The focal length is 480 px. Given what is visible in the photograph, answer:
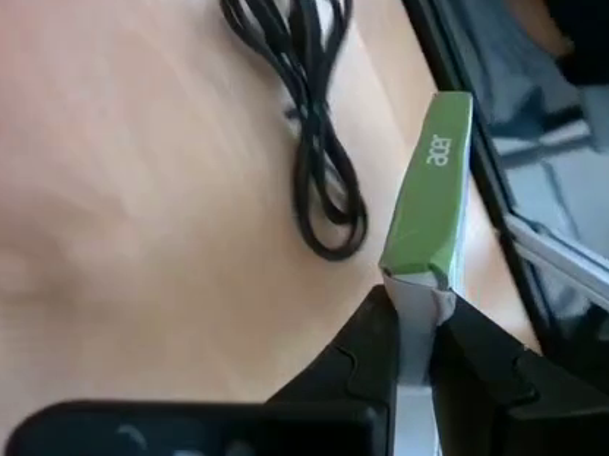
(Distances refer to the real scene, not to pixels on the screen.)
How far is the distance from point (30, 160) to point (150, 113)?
4.0 centimetres

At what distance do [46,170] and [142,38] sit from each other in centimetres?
5.7

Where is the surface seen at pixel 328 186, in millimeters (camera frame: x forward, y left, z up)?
(202, -11, 18)

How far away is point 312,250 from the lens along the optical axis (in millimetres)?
198

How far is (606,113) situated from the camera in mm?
612

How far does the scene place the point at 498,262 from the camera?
0.282 meters

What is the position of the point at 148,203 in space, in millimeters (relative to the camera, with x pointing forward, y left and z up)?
(165, 52, 8)

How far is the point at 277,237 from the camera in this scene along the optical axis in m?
0.193

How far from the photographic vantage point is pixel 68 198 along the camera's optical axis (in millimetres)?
152

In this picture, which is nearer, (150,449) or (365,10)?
(150,449)

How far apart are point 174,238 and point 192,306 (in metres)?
0.024

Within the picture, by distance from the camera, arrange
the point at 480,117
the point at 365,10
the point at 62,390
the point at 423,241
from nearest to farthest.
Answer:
the point at 423,241 → the point at 62,390 → the point at 365,10 → the point at 480,117

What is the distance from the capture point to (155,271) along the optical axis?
16.4 cm

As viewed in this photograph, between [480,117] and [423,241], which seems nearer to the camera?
[423,241]

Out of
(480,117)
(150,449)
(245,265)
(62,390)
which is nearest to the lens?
(150,449)

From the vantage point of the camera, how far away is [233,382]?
17.4cm

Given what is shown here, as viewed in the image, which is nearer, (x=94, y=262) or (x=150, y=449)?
(x=150, y=449)

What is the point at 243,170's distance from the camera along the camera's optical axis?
0.188m

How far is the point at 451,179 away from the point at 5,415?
0.437 ft

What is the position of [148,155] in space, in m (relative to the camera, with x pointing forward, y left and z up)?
(0.167, 0.053, 0.025)

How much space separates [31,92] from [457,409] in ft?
0.486

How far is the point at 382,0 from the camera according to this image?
248 millimetres

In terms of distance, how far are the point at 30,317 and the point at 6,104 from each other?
6.2 cm
